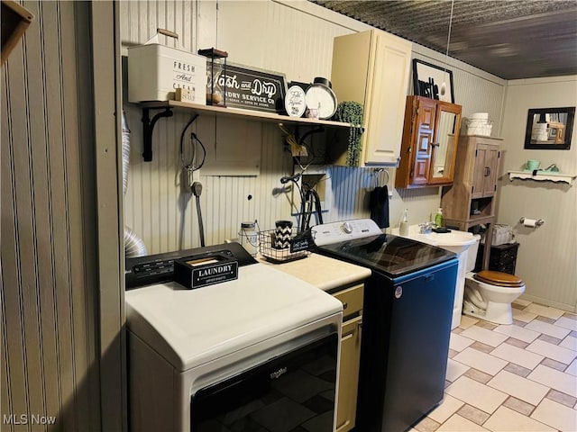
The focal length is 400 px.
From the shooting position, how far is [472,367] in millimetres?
3033

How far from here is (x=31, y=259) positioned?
109 centimetres

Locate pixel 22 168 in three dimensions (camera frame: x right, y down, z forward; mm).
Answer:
(-696, -124, 1051)

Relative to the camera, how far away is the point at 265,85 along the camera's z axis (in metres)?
2.13

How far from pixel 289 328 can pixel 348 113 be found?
1483 millimetres

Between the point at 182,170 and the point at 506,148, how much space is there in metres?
4.28

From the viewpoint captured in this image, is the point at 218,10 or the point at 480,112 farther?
the point at 480,112

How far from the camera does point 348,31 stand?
271 centimetres

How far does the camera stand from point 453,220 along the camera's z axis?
156 inches

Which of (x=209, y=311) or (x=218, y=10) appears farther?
(x=218, y=10)

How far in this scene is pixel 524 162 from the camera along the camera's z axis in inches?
185

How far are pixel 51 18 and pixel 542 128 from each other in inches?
193

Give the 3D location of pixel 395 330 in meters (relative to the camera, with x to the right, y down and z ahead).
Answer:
(0.54, 0.58, 2.04)

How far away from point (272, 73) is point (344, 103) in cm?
50

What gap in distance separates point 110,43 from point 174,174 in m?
0.88

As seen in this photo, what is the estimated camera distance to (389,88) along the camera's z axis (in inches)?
101

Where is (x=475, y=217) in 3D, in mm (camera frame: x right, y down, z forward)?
(1905, 14, 4098)

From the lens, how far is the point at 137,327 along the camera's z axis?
130 cm

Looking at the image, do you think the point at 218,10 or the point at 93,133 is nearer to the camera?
the point at 93,133

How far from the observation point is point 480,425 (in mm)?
2389

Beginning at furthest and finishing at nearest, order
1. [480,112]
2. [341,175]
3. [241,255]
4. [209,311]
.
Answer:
1. [480,112]
2. [341,175]
3. [241,255]
4. [209,311]

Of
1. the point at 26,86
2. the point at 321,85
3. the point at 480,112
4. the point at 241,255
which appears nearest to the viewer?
the point at 26,86

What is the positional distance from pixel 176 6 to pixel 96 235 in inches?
47.8
